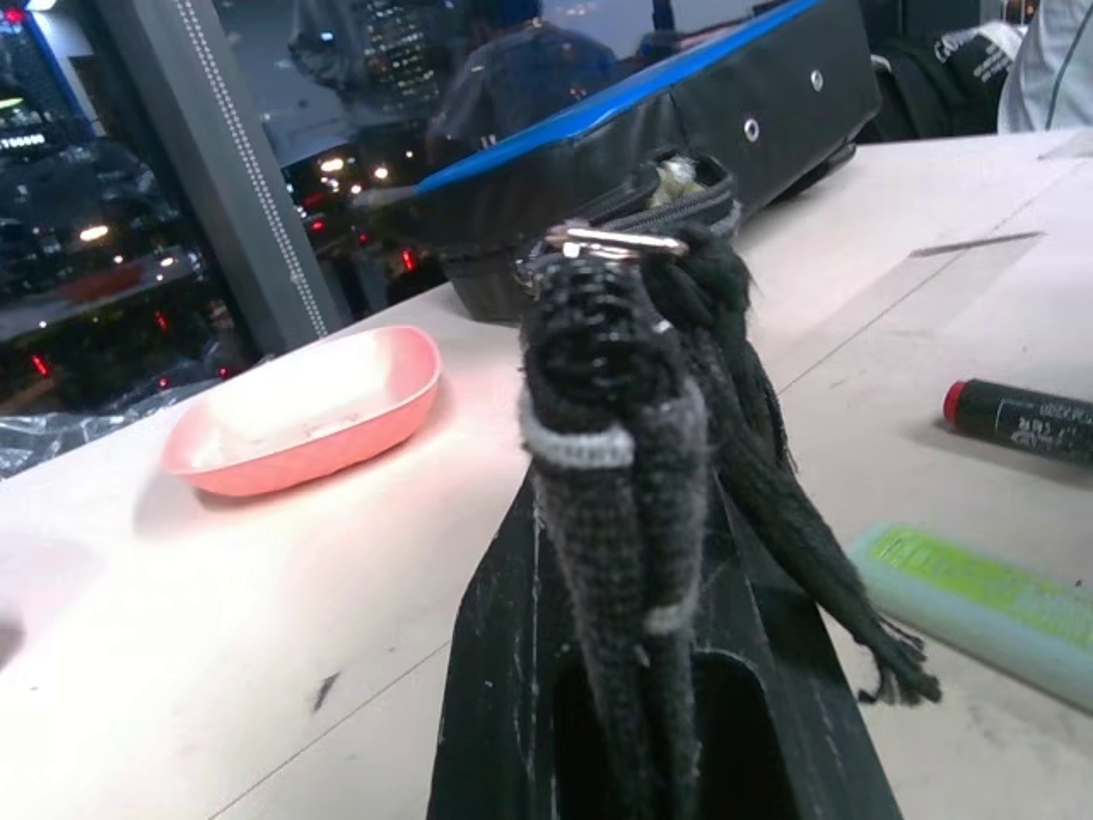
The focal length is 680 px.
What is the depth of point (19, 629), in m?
0.288
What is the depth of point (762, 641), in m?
0.061
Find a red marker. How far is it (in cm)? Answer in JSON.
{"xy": [1022, 419], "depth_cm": 22.3}
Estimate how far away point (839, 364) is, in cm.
31.6
